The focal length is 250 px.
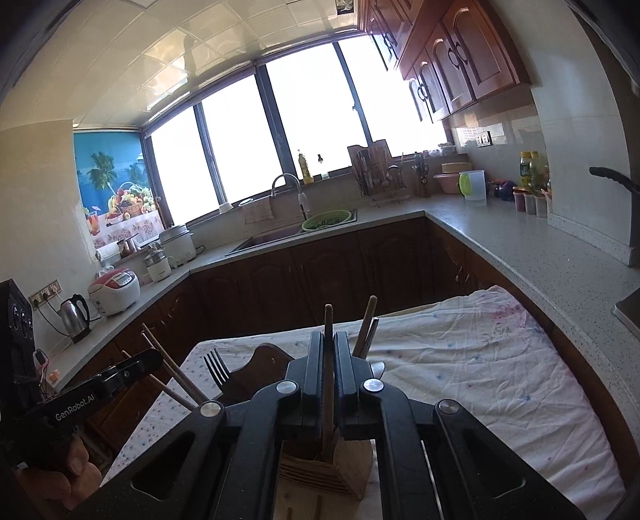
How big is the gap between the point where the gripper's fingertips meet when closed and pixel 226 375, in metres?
0.165

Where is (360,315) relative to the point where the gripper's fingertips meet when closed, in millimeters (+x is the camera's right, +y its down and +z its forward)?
(197, 195, 1244)

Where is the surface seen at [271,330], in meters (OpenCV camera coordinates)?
(-0.338, 0.346, 1.491)

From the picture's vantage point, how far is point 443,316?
1.410 ft

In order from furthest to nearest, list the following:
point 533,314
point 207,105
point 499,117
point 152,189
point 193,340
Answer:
point 152,189 → point 207,105 → point 193,340 → point 499,117 → point 533,314

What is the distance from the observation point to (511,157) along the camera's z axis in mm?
873

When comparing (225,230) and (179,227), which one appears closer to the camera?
(179,227)

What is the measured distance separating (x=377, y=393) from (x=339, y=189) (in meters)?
1.674

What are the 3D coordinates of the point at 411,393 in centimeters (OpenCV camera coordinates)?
(12.3, 16.9, 30.8)

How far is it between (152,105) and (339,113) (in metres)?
1.750

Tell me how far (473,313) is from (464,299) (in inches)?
2.06

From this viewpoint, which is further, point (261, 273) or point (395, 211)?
point (261, 273)

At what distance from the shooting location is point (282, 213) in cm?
173.0

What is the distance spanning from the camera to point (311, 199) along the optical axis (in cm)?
166.1

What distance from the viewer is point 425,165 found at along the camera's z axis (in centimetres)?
131.7

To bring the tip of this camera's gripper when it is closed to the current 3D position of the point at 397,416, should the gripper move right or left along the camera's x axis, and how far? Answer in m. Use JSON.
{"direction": "right", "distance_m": 0.020}

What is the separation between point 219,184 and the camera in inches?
74.86

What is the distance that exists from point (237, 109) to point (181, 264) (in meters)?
1.363

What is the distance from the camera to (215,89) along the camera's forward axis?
4.994ft

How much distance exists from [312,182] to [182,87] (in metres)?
1.577

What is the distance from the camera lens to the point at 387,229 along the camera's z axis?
3.827ft

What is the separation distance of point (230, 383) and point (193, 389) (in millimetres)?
46

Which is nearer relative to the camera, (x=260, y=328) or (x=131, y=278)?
(x=131, y=278)

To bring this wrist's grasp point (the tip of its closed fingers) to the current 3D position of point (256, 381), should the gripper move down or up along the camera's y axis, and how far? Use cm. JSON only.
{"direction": "down", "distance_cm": 6.9}

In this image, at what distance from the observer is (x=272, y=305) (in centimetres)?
141.7

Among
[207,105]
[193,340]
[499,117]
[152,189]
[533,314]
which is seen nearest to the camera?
[533,314]

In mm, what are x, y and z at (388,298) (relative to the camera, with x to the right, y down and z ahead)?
(344, 127, 1308)
